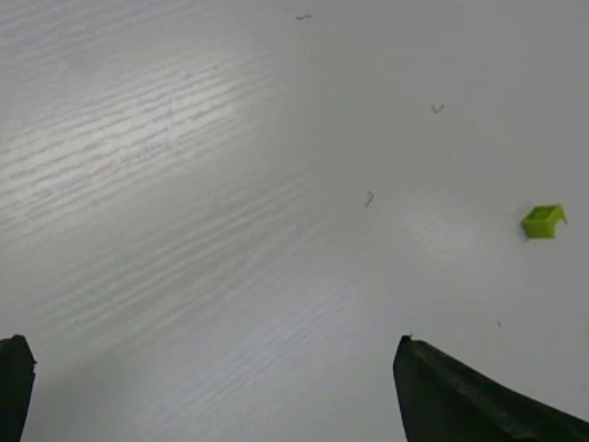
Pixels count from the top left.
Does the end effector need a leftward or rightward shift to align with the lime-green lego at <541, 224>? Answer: Right!
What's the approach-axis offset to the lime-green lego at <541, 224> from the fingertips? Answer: Approx. 167 millimetres.
